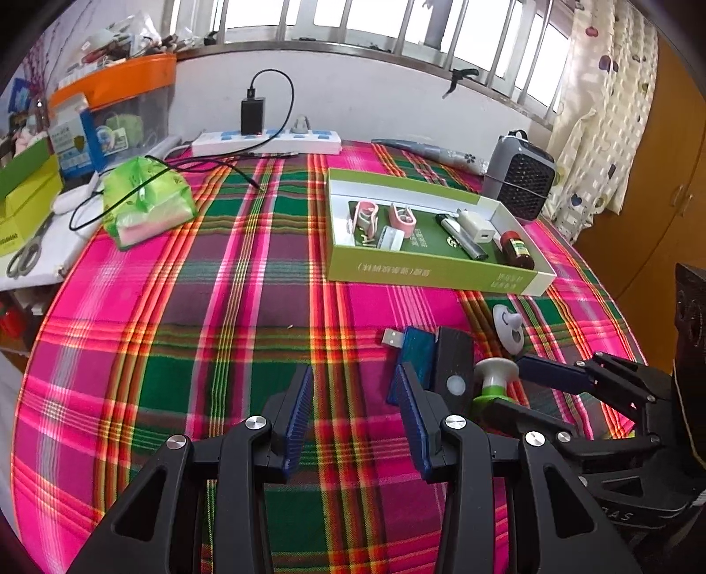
Q1. Between the point at x=143, y=310 and the point at x=367, y=144, what's the distance?
1. 0.229m
2. 1.044m
3. 0.489m
A1. 3

Q2. Between the point at x=312, y=312 and the point at x=356, y=126, what's the distance?
1. 1.239m
2. 0.576m
3. 2.663m
A2. 2

Q3. Between the point at x=202, y=300 and the point at x=542, y=220, what's the distance?
1. 1.046m
2. 0.578m
A3. 2

Q4. Given the point at x=367, y=144 and the point at x=356, y=126, return the one closer to the camera.
1. the point at x=356, y=126
2. the point at x=367, y=144
A4. 2

Q5. distance from camera to the point at x=542, y=220?
1. 0.804m
2. 0.432m
A5. 2

Q6. What's the range from the camera to the point at x=143, y=310?
1. 0.161m
2. 0.088m
A6. 1

